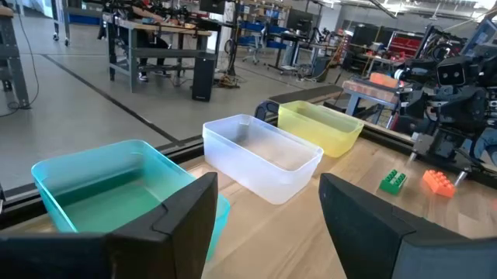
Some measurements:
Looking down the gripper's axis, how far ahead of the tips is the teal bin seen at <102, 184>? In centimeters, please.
19.0
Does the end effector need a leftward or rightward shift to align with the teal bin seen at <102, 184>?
left
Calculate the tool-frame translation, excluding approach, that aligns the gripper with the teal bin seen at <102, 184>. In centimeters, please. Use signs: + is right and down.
-20.3, 10.8
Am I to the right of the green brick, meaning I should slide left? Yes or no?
No
